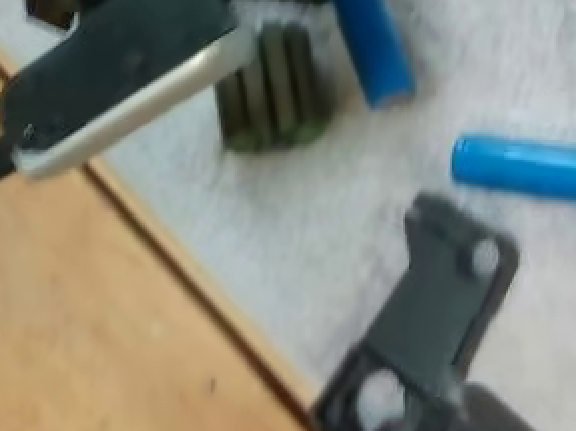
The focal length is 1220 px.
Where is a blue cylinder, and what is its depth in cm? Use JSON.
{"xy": [566, 173], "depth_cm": 40.0}
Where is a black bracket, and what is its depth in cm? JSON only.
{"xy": [410, 359], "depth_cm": 42.2}
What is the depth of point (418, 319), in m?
0.422
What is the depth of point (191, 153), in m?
0.504
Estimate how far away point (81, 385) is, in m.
0.517
